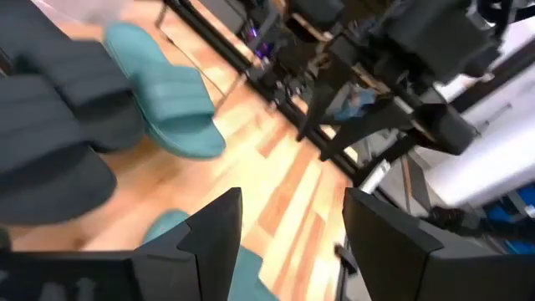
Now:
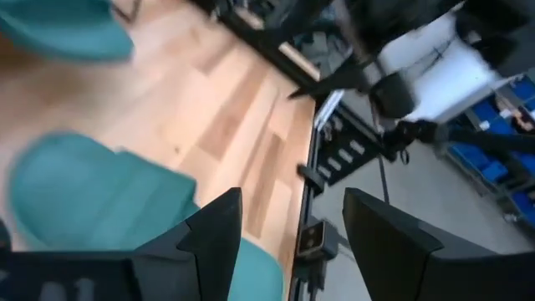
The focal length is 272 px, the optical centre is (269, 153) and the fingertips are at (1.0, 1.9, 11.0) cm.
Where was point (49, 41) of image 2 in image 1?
[176, 143]
